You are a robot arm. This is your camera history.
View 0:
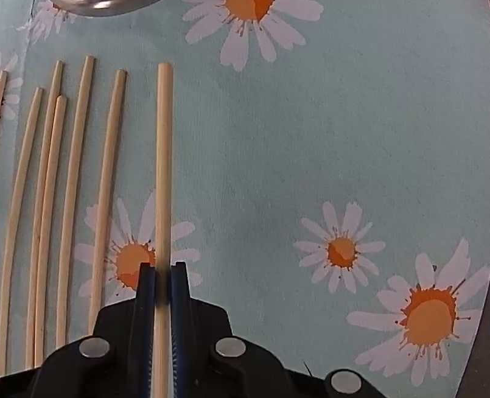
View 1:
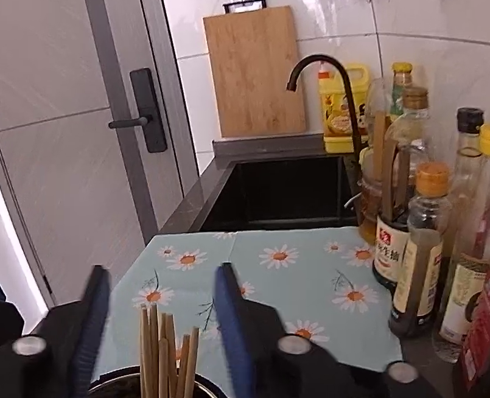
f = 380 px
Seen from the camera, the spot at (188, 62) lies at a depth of 1064 mm.
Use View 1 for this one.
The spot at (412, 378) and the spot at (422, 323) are 369 mm apart.
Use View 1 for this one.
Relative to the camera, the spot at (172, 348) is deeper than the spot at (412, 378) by 121 mm.
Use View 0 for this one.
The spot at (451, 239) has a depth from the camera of 145 mm.
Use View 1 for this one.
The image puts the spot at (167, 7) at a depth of 995 mm.
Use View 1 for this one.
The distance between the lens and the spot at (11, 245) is 1488 mm.
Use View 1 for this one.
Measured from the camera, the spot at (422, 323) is 387 mm away.
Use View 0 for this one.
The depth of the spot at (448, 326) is 146 mm.
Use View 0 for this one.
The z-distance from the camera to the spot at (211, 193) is 161 mm.
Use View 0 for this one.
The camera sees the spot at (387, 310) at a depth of 151 mm.
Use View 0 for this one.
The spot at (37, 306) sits 174 mm from the camera.
